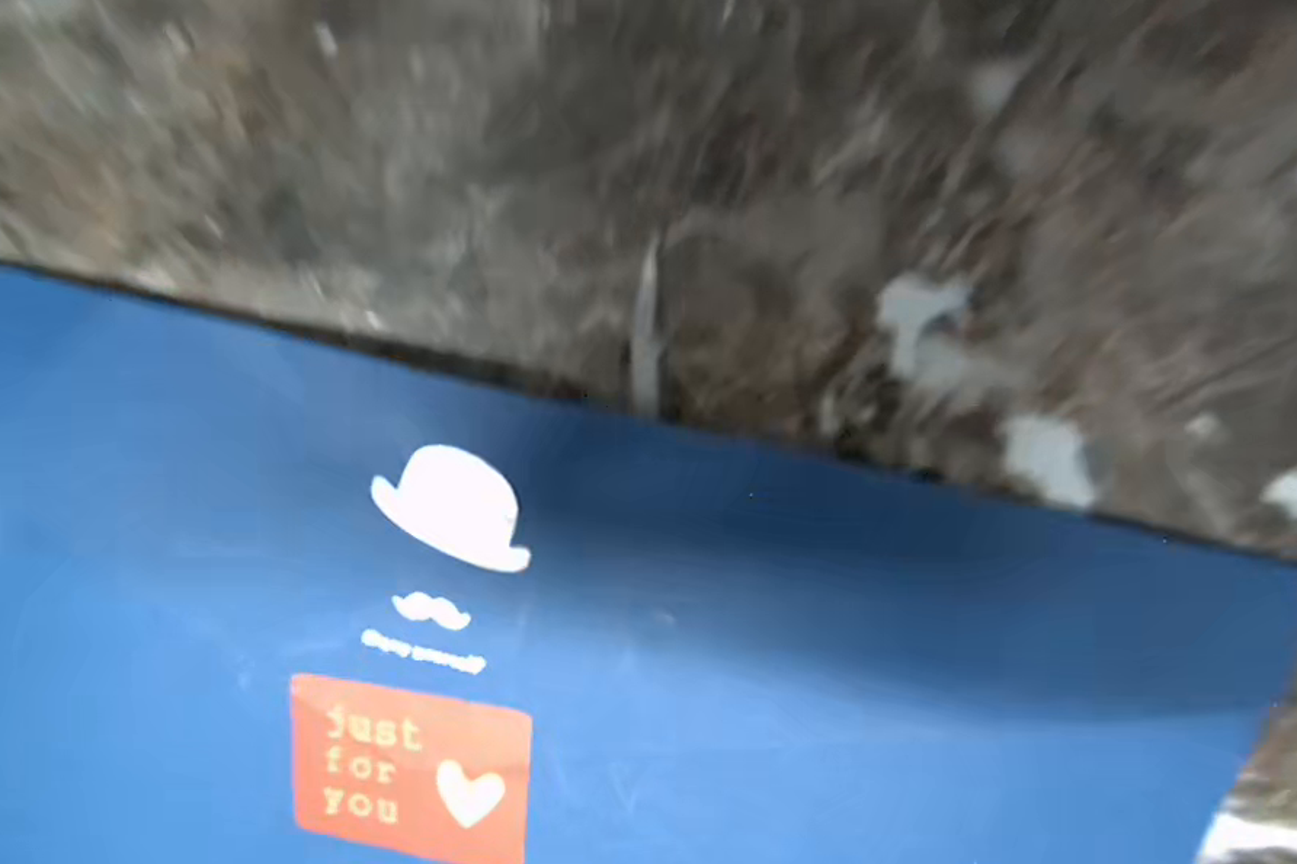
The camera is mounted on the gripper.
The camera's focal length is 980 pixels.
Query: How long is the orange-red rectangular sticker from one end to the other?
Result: About 3.7cm.
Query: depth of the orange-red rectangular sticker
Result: The depth is 15.1cm.
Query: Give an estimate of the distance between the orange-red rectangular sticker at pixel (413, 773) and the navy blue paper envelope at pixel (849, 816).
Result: Roughly 6.5cm in a straight line.
